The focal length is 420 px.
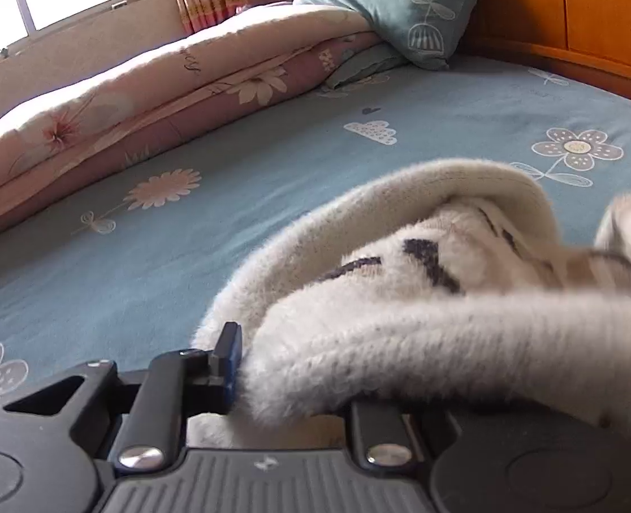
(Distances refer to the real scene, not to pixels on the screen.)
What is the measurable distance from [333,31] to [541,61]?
0.55 meters

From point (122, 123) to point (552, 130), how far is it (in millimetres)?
854

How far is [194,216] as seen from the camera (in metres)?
0.62

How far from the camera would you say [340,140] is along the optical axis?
73.6 centimetres

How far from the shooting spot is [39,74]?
179.1 cm

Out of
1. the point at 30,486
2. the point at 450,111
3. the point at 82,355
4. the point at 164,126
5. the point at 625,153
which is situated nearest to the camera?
the point at 30,486

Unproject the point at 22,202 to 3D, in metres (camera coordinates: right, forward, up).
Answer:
(-0.622, 0.740, 0.109)

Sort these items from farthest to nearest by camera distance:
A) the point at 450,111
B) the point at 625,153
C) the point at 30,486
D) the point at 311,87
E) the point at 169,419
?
the point at 311,87
the point at 450,111
the point at 625,153
the point at 169,419
the point at 30,486

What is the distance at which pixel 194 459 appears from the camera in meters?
0.06

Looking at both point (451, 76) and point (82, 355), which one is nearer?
point (82, 355)

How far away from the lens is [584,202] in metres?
0.47

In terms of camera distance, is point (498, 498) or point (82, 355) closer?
point (498, 498)

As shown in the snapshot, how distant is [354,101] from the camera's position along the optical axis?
890mm

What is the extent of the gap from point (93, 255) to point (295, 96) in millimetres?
643

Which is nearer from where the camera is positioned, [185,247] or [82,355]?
[82,355]

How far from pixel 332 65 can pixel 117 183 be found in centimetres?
61.2

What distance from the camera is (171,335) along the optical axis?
43.3cm

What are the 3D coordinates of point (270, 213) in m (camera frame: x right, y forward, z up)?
(-0.063, 0.590, 0.060)

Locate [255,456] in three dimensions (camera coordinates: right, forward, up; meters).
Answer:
(-0.009, 0.064, -0.033)

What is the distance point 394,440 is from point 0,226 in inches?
37.81

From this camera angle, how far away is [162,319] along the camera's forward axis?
45.6 cm

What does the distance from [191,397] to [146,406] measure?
1.8 centimetres

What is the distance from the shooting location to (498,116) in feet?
2.31
